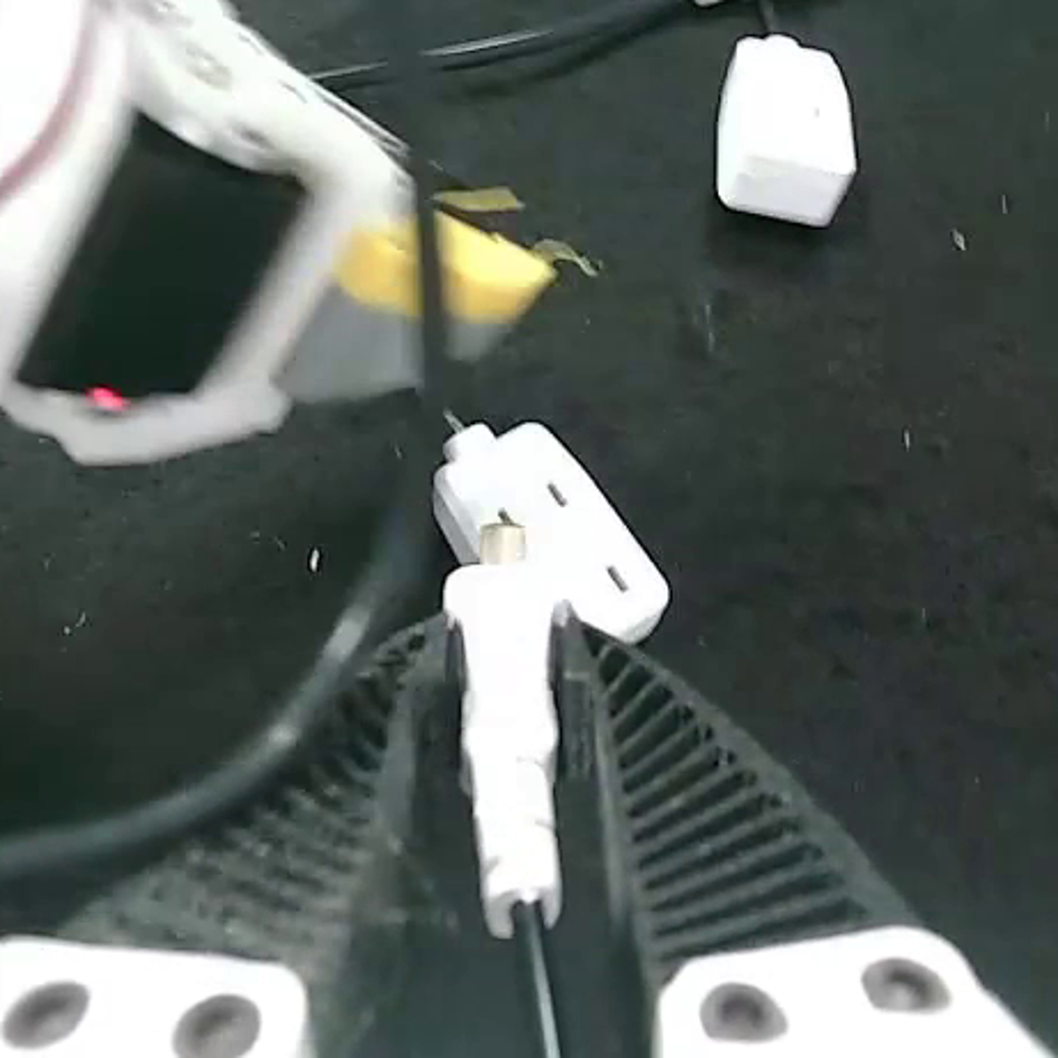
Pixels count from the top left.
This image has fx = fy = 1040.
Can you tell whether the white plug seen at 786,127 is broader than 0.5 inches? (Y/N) Y
